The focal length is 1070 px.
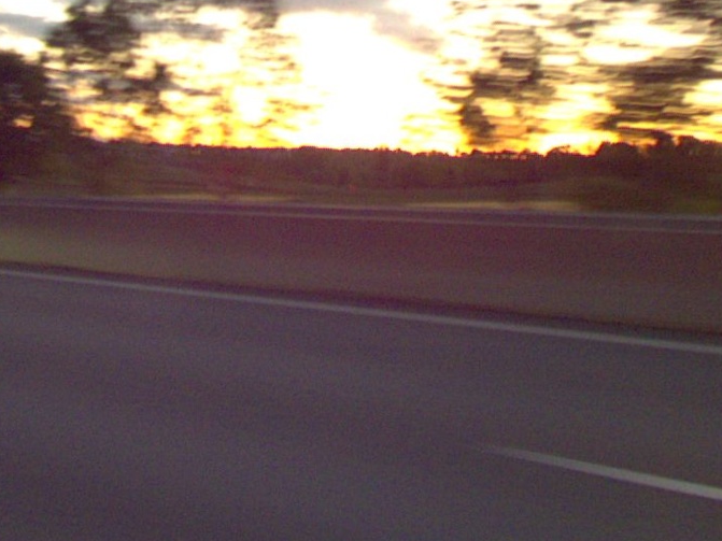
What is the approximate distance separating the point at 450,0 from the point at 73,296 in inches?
1138

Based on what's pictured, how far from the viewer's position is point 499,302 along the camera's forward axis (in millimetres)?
10259

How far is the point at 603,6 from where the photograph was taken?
34229 mm

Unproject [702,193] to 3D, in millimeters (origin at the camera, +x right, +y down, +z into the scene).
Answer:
(9745, -2252, 32117)

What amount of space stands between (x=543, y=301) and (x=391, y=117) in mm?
29522

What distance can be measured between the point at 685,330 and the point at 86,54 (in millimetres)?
39911

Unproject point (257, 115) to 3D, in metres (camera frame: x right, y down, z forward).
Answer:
(-3.93, -5.69, 40.10)

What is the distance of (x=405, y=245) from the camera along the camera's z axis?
11.0 metres

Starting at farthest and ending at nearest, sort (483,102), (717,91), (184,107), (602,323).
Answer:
(184,107), (483,102), (717,91), (602,323)

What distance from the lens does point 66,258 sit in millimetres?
13903

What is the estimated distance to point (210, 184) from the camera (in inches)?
1683

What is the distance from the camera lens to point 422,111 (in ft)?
126

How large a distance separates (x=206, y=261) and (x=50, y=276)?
2.15 m

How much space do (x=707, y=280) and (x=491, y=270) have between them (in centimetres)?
199

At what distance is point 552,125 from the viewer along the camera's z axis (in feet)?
113

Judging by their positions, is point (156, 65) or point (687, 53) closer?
point (687, 53)

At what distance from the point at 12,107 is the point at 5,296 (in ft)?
136

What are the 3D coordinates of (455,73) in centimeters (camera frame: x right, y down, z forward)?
(327, -671, 3770)

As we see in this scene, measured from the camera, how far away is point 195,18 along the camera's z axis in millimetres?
40248

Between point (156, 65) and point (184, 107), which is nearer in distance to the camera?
point (184, 107)

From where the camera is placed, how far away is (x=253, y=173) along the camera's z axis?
136 ft

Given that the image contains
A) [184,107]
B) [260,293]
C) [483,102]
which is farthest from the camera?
[184,107]

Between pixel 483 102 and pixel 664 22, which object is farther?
pixel 483 102
